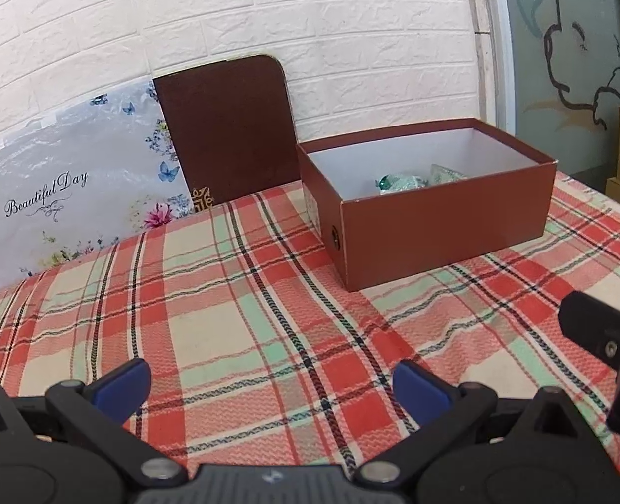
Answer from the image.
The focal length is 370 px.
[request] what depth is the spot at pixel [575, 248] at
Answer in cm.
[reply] Roughly 36.5 cm
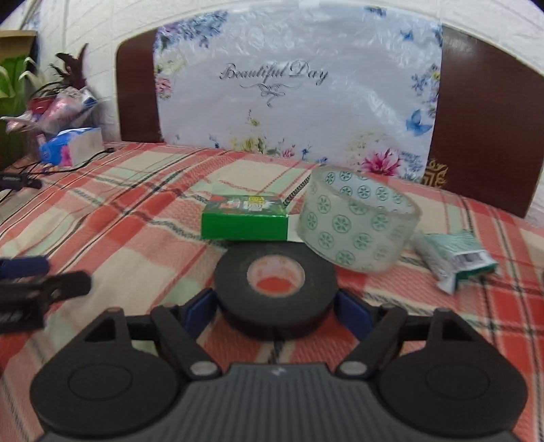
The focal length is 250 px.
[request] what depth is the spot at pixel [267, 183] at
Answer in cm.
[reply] Roughly 27.0 cm
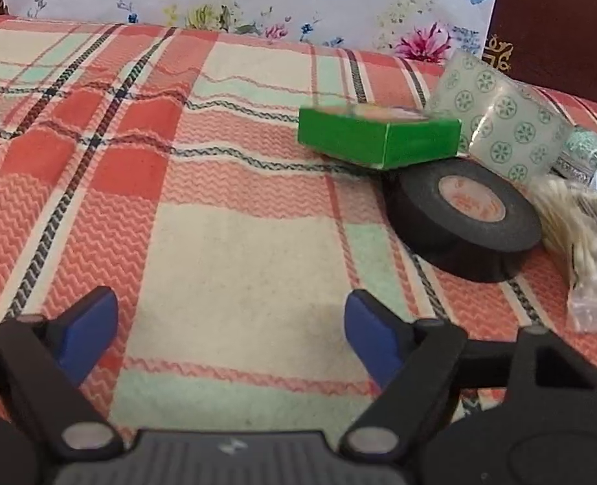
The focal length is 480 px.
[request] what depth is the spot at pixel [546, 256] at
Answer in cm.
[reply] Roughly 21.6 cm
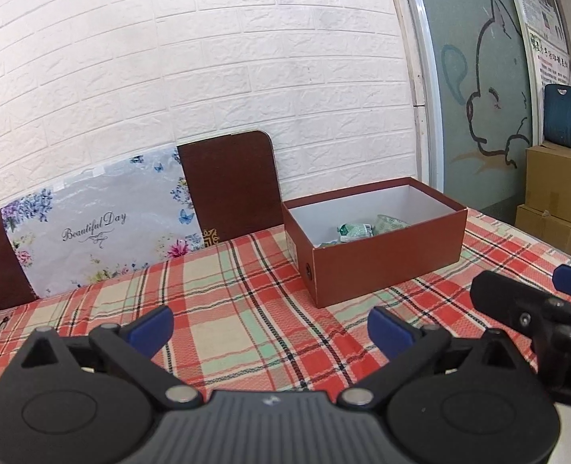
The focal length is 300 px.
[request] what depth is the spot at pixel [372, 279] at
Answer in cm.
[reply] Roughly 41.7 cm
